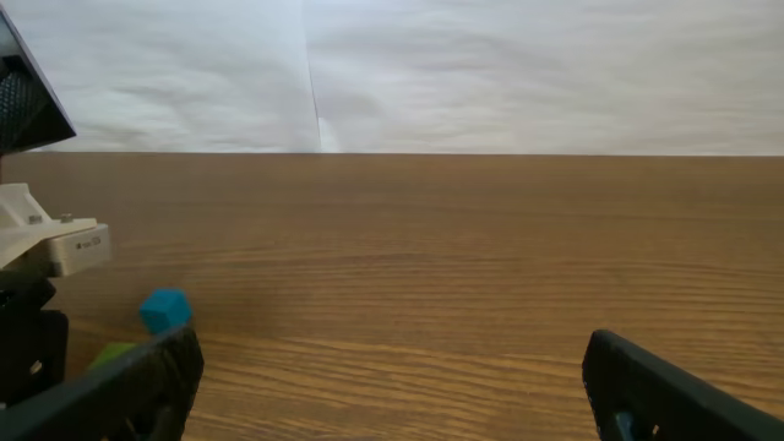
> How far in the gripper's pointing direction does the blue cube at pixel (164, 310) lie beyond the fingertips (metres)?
0.180 metres.
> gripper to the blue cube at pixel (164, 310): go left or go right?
Left.
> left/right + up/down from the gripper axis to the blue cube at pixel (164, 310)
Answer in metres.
Left 0.190 metres and down 0.145 metres.
